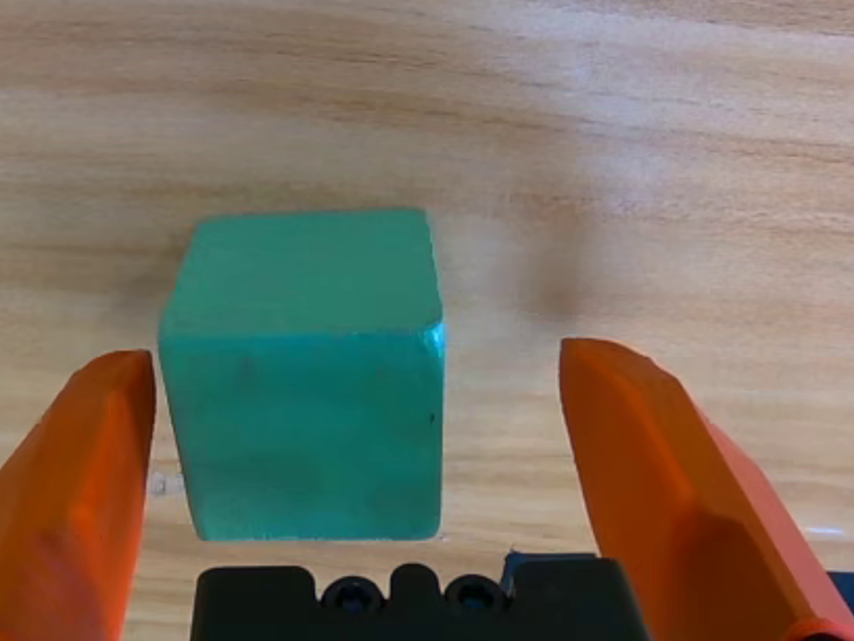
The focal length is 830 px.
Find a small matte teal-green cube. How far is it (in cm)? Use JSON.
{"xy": [301, 324], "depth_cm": 11.4}
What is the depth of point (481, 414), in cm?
16.8
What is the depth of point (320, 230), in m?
0.139
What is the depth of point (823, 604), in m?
0.083
